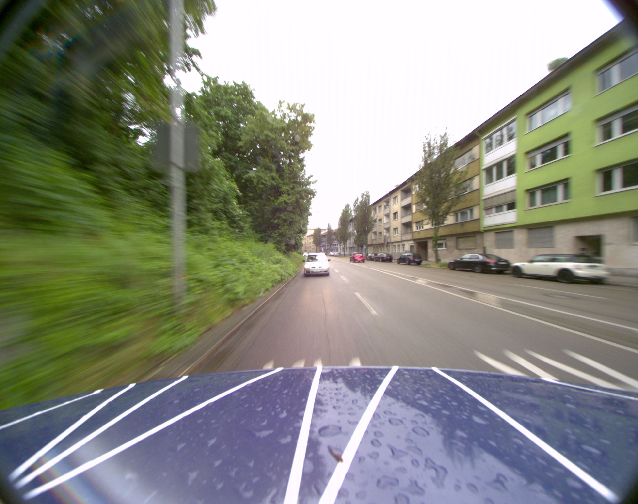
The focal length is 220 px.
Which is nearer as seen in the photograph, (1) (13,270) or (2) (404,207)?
(1) (13,270)

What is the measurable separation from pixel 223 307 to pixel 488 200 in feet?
78.9

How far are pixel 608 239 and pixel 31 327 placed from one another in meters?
21.6

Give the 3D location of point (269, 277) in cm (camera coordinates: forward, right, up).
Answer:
(928, -212, -96)

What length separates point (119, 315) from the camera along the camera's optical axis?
116 inches

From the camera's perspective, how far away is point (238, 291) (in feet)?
19.4

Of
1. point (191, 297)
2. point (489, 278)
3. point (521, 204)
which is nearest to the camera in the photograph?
point (191, 297)

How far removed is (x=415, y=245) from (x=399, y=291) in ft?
93.2

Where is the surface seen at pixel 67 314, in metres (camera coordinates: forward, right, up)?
(2.38, -2.69, -0.64)

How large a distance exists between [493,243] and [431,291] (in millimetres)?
16268

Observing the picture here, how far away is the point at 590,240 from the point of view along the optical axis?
14.1 meters

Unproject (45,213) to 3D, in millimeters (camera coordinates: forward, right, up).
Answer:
(3353, -4116, 618)

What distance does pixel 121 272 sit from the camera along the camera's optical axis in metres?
3.22

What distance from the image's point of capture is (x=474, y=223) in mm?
22268

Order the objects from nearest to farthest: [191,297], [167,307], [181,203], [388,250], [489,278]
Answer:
[167,307] < [191,297] < [181,203] < [489,278] < [388,250]

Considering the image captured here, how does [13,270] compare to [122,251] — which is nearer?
[13,270]

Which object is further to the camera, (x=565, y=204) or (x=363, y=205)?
(x=363, y=205)

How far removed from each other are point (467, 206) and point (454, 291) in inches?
721

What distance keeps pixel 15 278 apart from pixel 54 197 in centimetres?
228

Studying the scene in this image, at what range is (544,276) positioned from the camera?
460 inches

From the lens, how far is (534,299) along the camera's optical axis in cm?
741

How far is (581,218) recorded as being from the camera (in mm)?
13447

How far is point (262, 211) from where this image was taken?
24617 mm
